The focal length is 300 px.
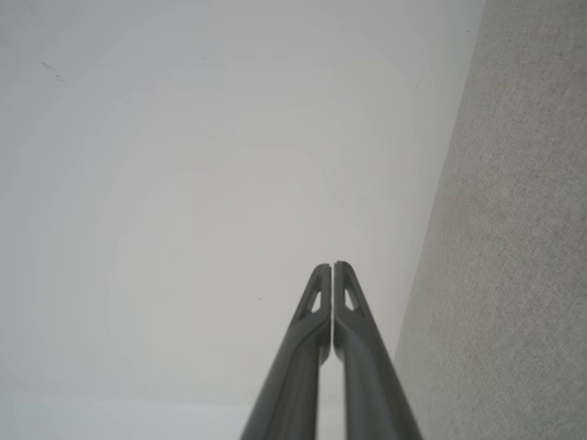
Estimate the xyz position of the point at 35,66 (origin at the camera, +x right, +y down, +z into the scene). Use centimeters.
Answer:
(-42.5, -25.3, 51.8)

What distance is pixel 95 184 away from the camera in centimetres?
59.9

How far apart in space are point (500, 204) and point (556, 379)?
0.422ft

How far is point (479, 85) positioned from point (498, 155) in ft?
0.33

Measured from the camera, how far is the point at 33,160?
58.1 centimetres

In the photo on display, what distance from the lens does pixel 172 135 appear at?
0.55 meters

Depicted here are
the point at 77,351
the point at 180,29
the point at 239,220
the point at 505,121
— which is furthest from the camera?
the point at 77,351

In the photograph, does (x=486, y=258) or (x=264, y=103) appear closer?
(x=486, y=258)

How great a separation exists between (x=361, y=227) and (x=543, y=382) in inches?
17.36

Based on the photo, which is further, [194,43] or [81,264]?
[81,264]

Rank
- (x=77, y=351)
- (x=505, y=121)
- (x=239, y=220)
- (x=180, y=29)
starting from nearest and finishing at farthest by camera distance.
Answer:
(x=505, y=121), (x=180, y=29), (x=239, y=220), (x=77, y=351)

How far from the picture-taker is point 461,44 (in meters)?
0.46

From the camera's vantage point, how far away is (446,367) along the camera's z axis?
315mm

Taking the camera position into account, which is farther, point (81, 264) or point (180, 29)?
point (81, 264)

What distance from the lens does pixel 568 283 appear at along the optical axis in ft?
0.50

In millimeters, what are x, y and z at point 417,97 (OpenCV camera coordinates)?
(220, -217, 508)

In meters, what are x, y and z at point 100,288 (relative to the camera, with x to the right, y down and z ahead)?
(-0.425, 0.152, 0.704)

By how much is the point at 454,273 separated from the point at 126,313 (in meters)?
0.72

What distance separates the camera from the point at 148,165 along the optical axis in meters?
0.58

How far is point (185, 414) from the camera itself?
886mm

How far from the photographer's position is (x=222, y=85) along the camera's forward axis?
51.1 cm

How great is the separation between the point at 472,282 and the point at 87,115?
0.64m

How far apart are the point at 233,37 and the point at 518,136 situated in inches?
17.52
